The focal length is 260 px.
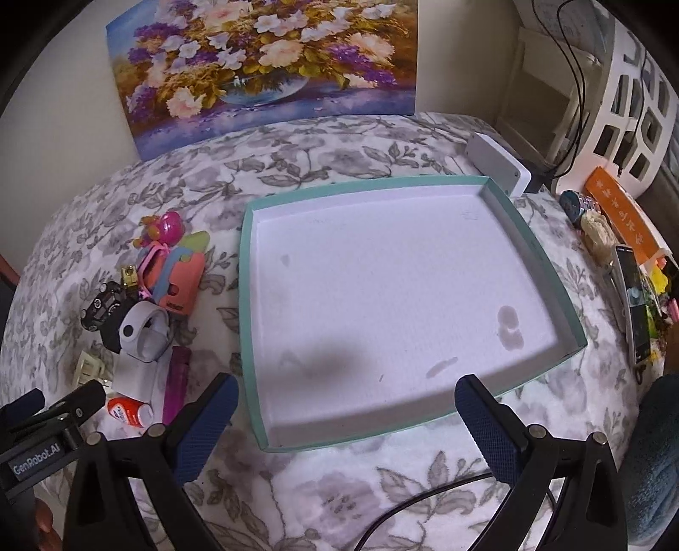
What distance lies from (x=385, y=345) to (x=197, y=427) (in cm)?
15.6

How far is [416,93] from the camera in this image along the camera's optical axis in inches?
16.18

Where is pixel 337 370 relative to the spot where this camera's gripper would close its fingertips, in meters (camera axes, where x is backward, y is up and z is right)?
(-0.064, -0.018, -0.006)

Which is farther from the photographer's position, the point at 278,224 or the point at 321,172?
the point at 321,172

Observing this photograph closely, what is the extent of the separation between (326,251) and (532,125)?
68.5 centimetres

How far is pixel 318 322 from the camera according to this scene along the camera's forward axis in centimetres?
21.2

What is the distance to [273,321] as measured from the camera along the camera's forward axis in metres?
0.214

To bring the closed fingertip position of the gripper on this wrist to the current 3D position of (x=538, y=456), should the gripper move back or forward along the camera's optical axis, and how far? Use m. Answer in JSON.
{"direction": "back", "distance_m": 0.081}

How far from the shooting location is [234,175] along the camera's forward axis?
1.042ft

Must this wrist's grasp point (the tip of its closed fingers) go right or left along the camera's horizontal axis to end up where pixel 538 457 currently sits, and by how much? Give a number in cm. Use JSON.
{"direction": "right", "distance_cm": 5.4}

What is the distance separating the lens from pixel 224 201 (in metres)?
0.290

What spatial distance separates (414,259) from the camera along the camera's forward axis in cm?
23.9

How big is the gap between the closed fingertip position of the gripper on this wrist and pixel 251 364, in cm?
8.3

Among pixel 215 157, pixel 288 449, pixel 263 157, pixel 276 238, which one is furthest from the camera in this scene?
pixel 215 157

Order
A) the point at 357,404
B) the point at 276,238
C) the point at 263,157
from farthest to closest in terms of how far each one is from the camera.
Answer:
1. the point at 263,157
2. the point at 276,238
3. the point at 357,404

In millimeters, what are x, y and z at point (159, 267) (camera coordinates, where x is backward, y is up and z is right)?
(-227, 33, -197)

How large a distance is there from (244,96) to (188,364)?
0.455 meters

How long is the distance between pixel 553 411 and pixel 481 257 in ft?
0.562

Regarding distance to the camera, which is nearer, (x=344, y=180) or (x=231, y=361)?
(x=231, y=361)

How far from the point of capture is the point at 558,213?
11.29 inches

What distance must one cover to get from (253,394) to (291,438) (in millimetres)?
43

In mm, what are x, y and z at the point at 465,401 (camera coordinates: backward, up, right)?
(-92, -42, 49)

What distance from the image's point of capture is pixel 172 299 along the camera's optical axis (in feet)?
0.662

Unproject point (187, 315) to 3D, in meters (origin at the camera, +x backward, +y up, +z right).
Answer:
(-0.220, -0.016, -0.151)

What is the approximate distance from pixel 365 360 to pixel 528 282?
0.193 meters

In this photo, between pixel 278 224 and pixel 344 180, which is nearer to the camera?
pixel 278 224

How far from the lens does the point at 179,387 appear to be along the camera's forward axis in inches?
7.06
